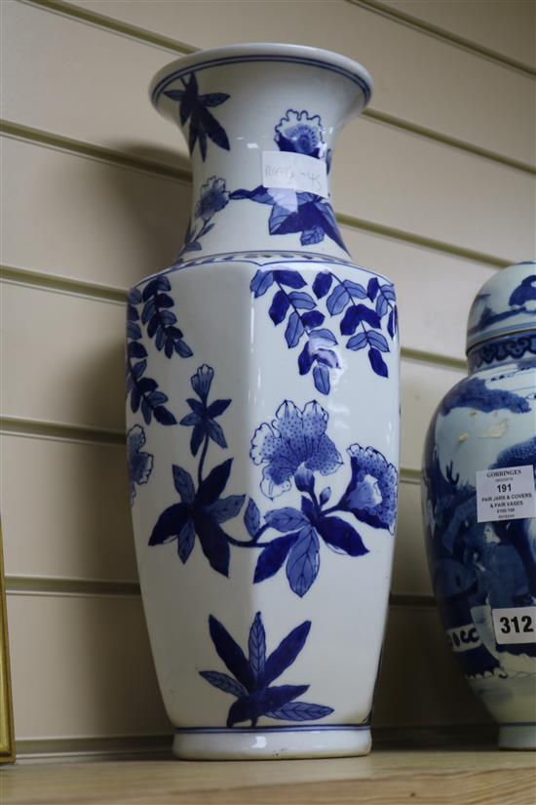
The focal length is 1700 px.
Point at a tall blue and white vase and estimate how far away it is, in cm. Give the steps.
Pixel: (263, 420)
Edges: (258, 44), (268, 756)
Size in pixels = sqrt((268 - 258)**2 + (756 - 44)**2) = 712 px
Real size ~ 42.7 cm
Depth = focal length * real size / size in pixels = 1700 * 42.7 / 712 = 102.0 cm
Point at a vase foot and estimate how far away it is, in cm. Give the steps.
Pixel: (271, 744)
Edges: (173, 745), (370, 740)
Size in pixels = sqrt((370 - 173)**2 + (745 - 740)**2) = 197 px
Real size ~ 11.6 cm
Depth = focal length * real size / size in pixels = 1700 * 11.6 / 197 = 100.1 cm
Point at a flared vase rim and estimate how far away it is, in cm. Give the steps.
Pixel: (264, 56)
Edges: (155, 75), (362, 65)
Size in pixels = sqrt((362 - 155)**2 + (75 - 65)**2) = 207 px
Real size ~ 13.3 cm
Depth = focal length * real size / size in pixels = 1700 * 13.3 / 207 = 109.2 cm
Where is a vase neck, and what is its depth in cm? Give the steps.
Pixel: (262, 144)
Edges: (262, 47), (262, 250)
Size in pixels = 250 - 47 = 203 px
Real size ~ 13.1 cm
Depth = focal length * real size / size in pixels = 1700 * 13.1 / 203 = 109.7 cm
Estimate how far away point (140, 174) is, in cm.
119.4
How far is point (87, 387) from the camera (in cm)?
113.1
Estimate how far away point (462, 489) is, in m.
1.089
